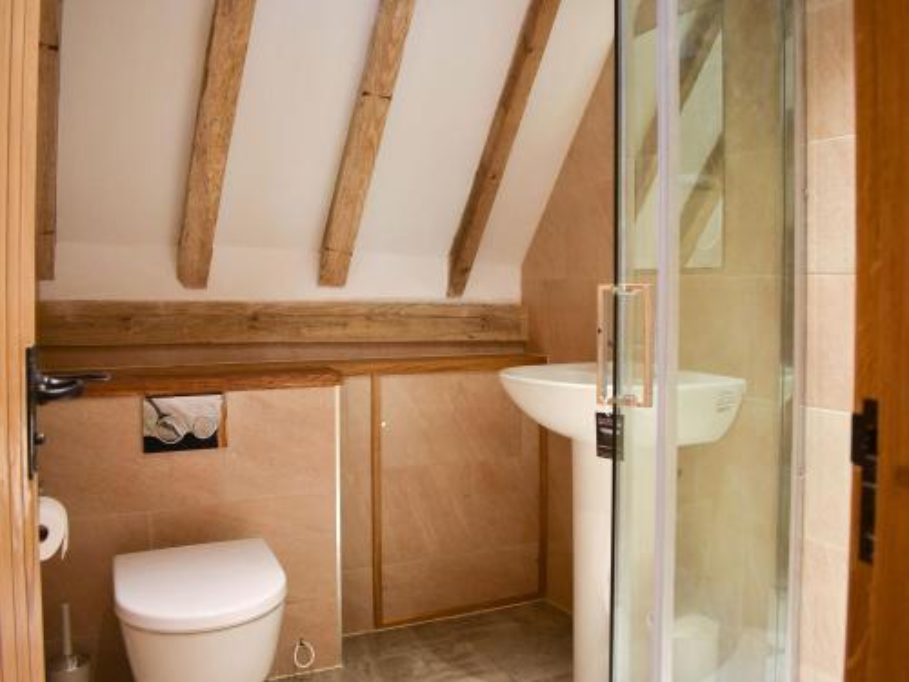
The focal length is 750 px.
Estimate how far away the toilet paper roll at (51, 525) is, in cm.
133.2
